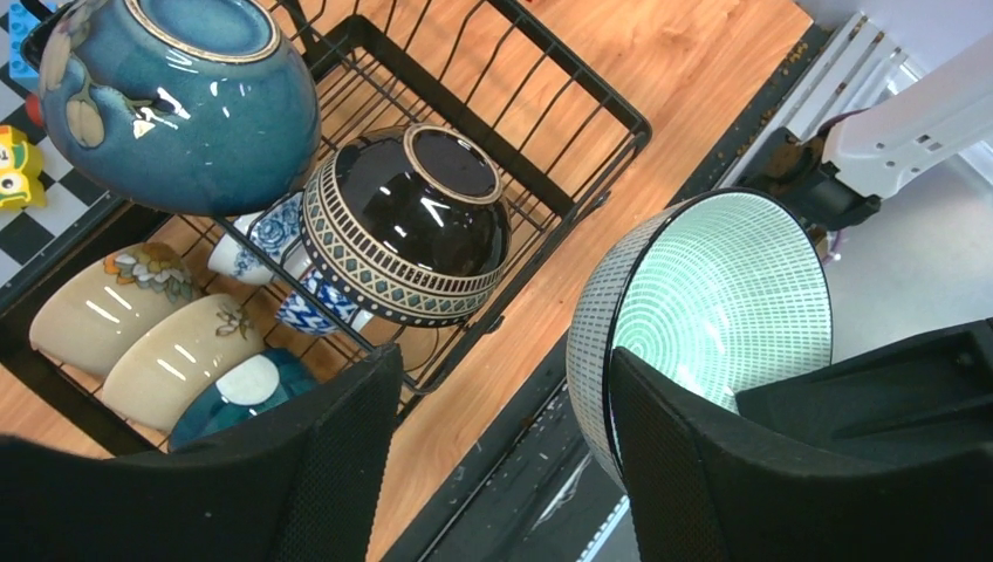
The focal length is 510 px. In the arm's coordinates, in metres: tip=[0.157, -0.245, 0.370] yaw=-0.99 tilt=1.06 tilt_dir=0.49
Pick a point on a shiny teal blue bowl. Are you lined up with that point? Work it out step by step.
Shiny teal blue bowl: pixel (175, 105)
Where the gripper would land if it went straight down: (447, 368)
Offset right in the image ~ -0.130 m
Offset up in the image ~ 0.099 m
Image right, in the arm's axes = (cos(yaw), sin(yaw)) = (cos(-0.99), sin(-0.99)) = (0.549, -0.836)
Image up, in the arm's axes = (-sin(yaw), cos(yaw)) = (0.836, 0.549)
Move = offset right * image right + offset up * image up = -0.130 * (0.549, -0.836) + 0.099 * (0.836, 0.549) = (0.011, 0.163) m
New position = tip + move = (0.157, -0.245) + (0.011, 0.163) = (0.168, -0.082) m
Length of the move = sqrt(0.011**2 + 0.163**2) = 0.163 m
Lined up (within 0.02 m)? 0.163 >= 0.02, so no
